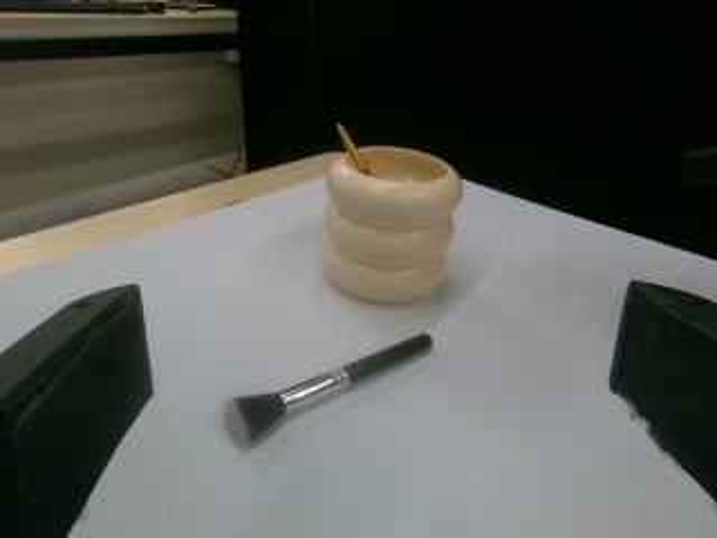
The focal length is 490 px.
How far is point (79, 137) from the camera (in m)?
1.442
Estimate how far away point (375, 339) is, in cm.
34.1
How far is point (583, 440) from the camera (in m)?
0.278
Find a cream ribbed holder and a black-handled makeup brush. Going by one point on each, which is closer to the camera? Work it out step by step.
Cream ribbed holder: pixel (393, 207), depth ≈ 33.2 cm
Black-handled makeup brush: pixel (256, 413), depth ≈ 25.7 cm
Depths: 25.7 < 33.2
Answer: black-handled makeup brush
